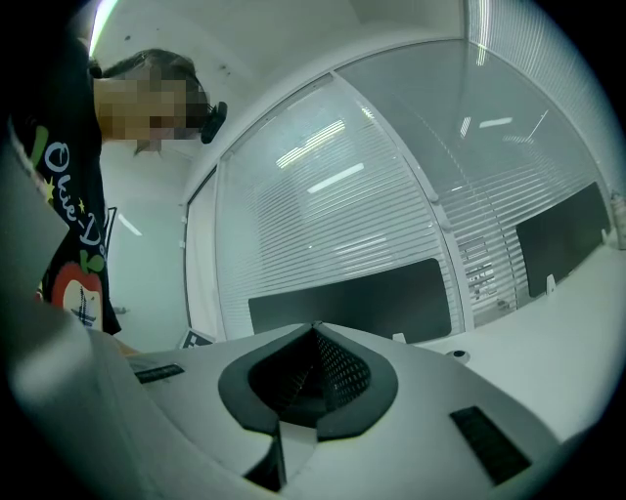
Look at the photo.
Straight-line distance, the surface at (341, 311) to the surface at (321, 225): 32.9 cm.
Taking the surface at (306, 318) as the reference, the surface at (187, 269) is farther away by 85.3 cm.
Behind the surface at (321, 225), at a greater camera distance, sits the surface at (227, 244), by 31.6 cm.
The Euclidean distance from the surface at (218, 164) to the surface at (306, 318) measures 148.5 cm.
